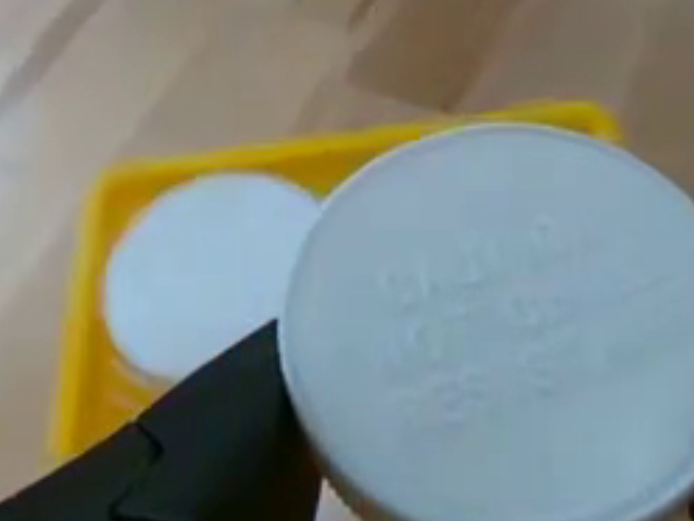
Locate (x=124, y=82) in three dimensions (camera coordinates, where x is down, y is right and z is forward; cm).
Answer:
(-5.6, -6.9, 28.8)

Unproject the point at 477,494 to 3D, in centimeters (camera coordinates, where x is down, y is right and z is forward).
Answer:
(1.9, 1.1, 7.6)

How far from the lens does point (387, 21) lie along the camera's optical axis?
28.5 cm

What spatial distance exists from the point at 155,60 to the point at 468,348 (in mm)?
233

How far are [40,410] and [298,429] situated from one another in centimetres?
16.3

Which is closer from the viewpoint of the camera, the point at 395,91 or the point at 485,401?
the point at 485,401

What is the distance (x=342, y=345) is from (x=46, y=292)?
18.6cm

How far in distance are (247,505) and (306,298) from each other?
0.020 meters

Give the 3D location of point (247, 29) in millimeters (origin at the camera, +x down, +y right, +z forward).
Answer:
(-75, -31, 292)

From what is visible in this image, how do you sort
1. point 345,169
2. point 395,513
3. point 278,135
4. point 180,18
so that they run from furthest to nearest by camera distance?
point 180,18, point 278,135, point 345,169, point 395,513

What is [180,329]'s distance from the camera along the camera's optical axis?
159mm

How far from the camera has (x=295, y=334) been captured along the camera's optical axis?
8.5 centimetres

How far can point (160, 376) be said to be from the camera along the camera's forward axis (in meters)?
0.156

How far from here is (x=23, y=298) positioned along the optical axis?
9.93 inches

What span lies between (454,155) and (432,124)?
0.558 feet

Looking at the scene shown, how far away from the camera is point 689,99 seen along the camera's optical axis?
0.250 metres

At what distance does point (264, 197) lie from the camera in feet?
0.565

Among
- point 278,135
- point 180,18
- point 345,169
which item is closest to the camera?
point 345,169

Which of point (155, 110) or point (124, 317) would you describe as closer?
point (124, 317)

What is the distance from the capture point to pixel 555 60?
0.265 m

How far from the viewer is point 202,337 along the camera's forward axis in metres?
0.157

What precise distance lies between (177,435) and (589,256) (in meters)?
0.041
